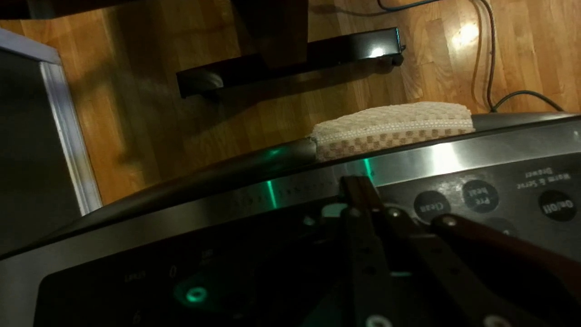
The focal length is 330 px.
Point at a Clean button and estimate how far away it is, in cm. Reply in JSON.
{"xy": [432, 206], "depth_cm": 17.6}
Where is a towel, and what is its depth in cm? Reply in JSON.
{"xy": [394, 129], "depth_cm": 32.3}
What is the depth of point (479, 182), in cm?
17.8
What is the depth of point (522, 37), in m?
0.989
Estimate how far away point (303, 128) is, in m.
1.031
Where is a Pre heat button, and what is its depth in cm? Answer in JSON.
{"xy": [480, 195], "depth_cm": 17.5}
